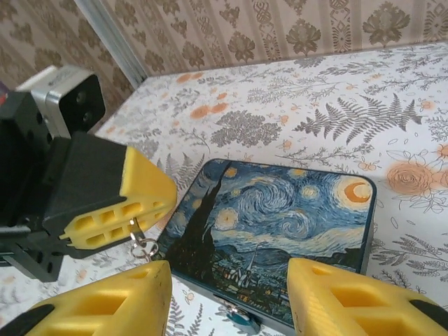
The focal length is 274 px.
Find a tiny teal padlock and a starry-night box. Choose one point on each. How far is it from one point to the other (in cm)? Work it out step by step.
Tiny teal padlock: at (245, 320), depth ≈ 22.5 cm
Starry-night box: at (280, 223), depth ≈ 22.4 cm
Gap in the image plane ≈ 8.6 cm
Depth gap = 22.5 − 22.4 = 0.1 cm
Distance = √(gap in the image plane² + depth gap²) = √(8.6² + 0.1²) = 8.6 cm
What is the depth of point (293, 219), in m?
0.222
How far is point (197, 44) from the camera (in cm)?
66.0
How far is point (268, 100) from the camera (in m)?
0.477
